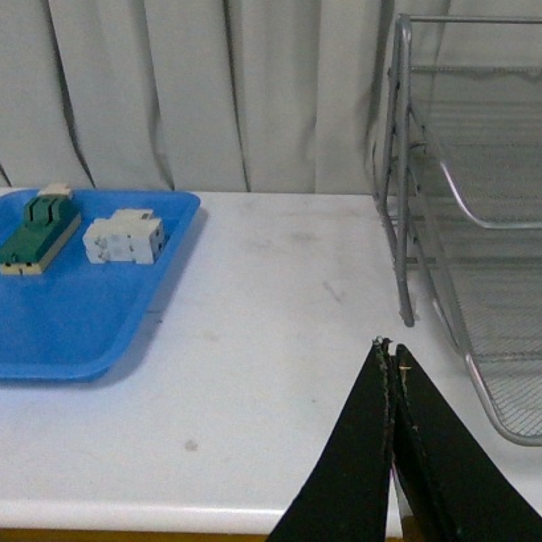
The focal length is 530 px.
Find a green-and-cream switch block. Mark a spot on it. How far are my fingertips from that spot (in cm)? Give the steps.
Where the fingertips would meet: pixel (379, 343), depth: about 10.2 cm
Green-and-cream switch block: pixel (37, 233), depth: about 57.1 cm
Forward = object depth - fingertip depth = 57.1 - 10.2 = 46.9 cm
Right of the fingertips: about -33.0 cm
Down from the fingertips: about -1.9 cm
Straight-line distance = sqrt(forward^2 + right^2 + down^2) = sqrt(46.9^2 + (-33.0)^2 + (-1.9)^2) = 57.4 cm
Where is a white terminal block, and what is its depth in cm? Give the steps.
Pixel: (125, 239)
Edges: (84, 235), (163, 237)
Apparent span = sqrt((163 - 84)^2 + (237 - 235)^2) = 79 px
True span: about 8.1 cm
Distance from the camera = focal length * true span / apparent span = 530 * 8.1 / 79 = 54.3 cm
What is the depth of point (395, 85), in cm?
55.6
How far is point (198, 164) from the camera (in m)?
0.699
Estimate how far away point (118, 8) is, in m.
0.582
